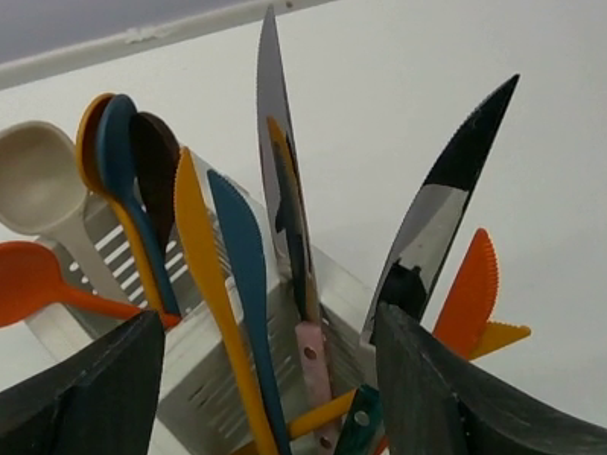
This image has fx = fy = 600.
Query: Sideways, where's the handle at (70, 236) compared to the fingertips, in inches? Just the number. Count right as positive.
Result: -3.6
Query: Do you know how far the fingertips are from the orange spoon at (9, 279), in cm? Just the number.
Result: 13.0
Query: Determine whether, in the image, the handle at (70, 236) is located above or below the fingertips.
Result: above
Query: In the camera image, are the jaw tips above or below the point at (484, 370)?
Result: above
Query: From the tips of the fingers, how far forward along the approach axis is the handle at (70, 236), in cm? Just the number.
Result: 9.3
